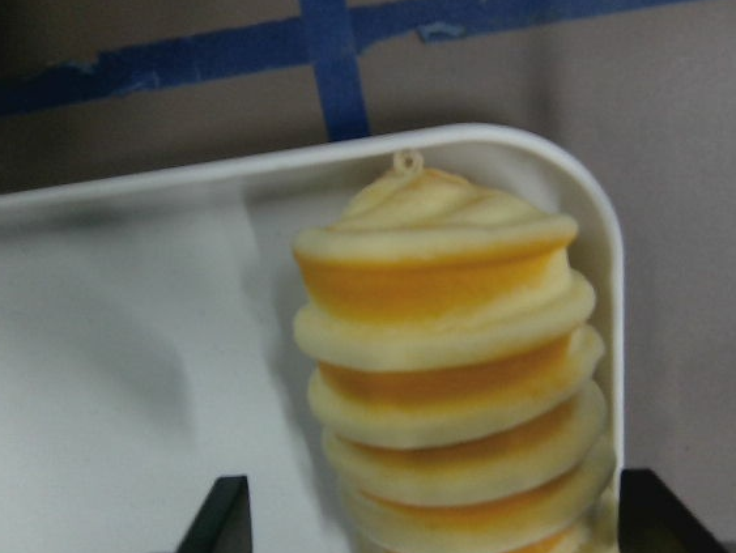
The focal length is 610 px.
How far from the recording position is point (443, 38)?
12.9 cm

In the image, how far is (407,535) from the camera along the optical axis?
0.436 feet

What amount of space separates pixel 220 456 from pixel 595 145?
0.437ft

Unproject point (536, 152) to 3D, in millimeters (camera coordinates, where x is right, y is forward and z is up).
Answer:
(36, 127, 26)

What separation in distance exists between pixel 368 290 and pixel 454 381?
2.4 centimetres

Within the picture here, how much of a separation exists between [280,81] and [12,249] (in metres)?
0.082

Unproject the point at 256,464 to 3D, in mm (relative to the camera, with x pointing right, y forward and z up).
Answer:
(-33, 180, -55)

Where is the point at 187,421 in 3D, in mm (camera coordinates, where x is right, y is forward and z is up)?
(-51, 175, -41)

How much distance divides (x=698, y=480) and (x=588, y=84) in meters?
0.120

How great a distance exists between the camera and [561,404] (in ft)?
0.405

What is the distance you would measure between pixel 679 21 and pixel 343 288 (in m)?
0.090

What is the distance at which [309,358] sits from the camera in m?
0.164

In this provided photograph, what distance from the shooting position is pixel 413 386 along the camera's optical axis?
0.379ft

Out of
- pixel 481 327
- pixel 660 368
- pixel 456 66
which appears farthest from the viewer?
pixel 660 368

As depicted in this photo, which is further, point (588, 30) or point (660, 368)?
point (660, 368)

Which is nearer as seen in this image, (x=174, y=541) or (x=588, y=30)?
(x=588, y=30)

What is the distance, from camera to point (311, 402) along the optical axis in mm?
134

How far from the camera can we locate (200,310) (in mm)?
160

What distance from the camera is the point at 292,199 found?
0.477ft

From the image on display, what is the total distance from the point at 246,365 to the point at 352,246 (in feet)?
0.222

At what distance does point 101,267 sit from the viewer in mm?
156

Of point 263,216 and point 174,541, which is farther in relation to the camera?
point 174,541

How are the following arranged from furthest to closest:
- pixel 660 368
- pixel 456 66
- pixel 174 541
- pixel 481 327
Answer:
pixel 174 541 > pixel 660 368 > pixel 456 66 > pixel 481 327
